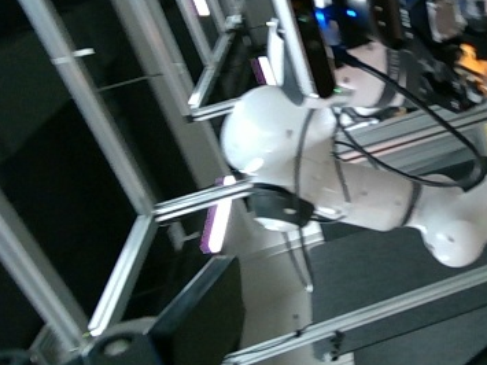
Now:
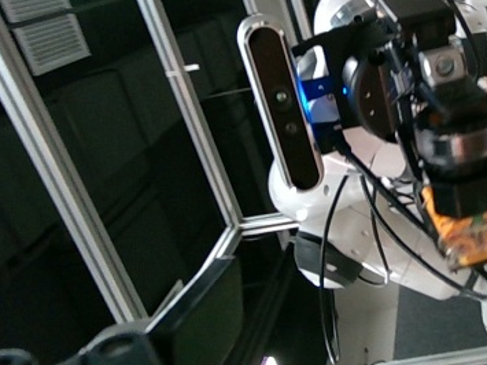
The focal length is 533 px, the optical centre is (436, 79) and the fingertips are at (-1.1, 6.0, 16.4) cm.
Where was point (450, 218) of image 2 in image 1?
out of view
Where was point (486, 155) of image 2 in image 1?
out of view
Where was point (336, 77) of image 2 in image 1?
[339, 5]
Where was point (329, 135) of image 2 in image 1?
[339, 53]
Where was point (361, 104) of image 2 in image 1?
[373, 17]
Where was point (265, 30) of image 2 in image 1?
out of view
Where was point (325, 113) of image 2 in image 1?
[333, 34]
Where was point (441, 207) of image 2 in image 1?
[480, 54]
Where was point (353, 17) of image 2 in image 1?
out of view
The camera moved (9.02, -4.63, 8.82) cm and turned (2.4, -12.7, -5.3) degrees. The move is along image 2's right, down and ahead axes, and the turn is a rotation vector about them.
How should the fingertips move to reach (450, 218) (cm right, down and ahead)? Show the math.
In image 1: out of view, so can't triangulate
Depth by eye ≈ 21.6 cm
Right of the camera = (x - centre x) × depth / focal length = (450 - 436) × 21.6 / 533 = 0.6 cm
Down from the camera = (y - centre y) × depth / focal length = (218 - 79) × 21.6 / 533 = 5.6 cm
Offset = (right, down, depth) - fingertips = (0.6, 5.6, 21.6) - (-1.1, 6.0, 16.4) = (1.7, -0.4, 5.2) cm
Between the fingers? no
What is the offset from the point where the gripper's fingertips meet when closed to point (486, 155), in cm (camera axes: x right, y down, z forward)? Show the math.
In image 1: out of view, so can't triangulate
Depth by eye ≈ 20.8 cm
Right of the camera = (x - centre x) × depth / focal length = (486 - 436) × 20.8 / 533 = 2.0 cm
Down from the camera = (y - centre y) × depth / focal length = (155 - 79) × 20.8 / 533 = 3.0 cm
Offset = (right, down, depth) - fingertips = (2.0, 3.0, 20.8) - (-1.1, 6.0, 16.4) = (3.1, -3.0, 4.4) cm
Between the fingers? no
